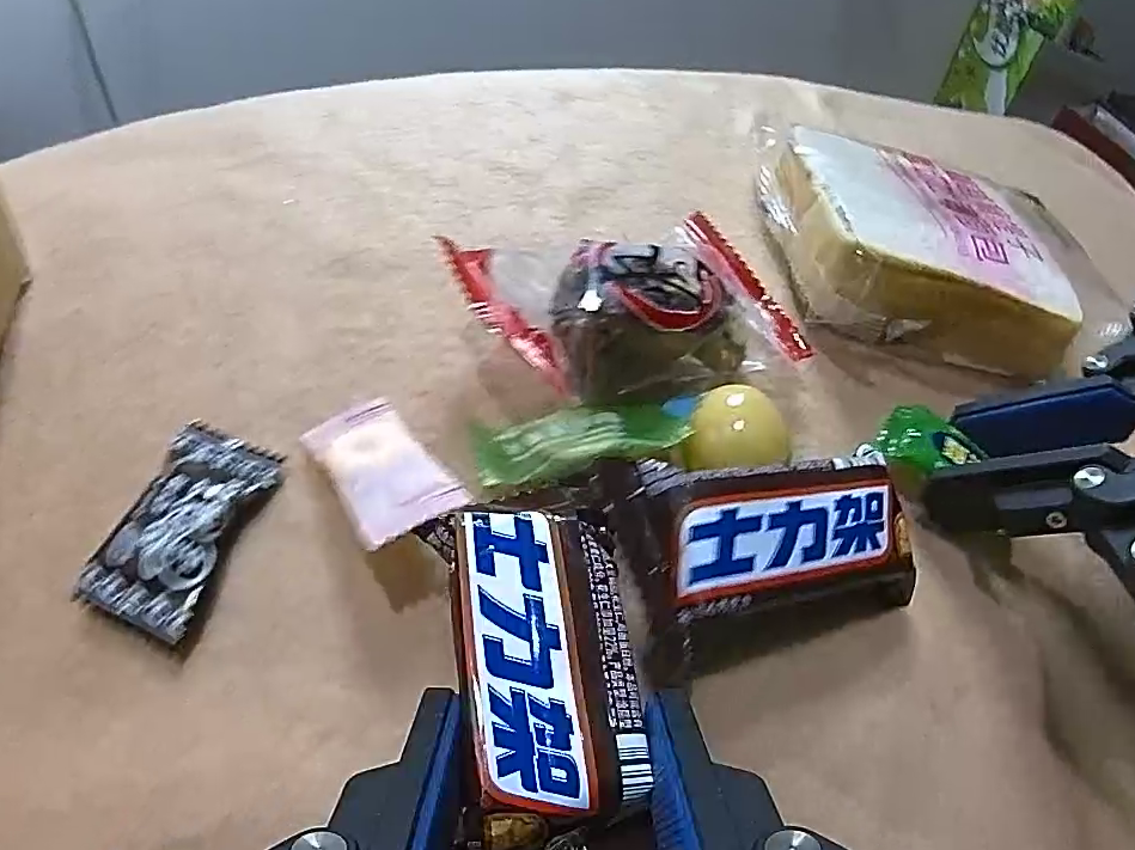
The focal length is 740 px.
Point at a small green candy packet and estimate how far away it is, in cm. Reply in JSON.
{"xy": [566, 441], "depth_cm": 16.2}
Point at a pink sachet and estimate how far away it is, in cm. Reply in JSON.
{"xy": [392, 484], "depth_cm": 15.5}
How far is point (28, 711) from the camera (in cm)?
11.9
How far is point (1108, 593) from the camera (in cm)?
17.1
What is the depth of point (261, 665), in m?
0.134
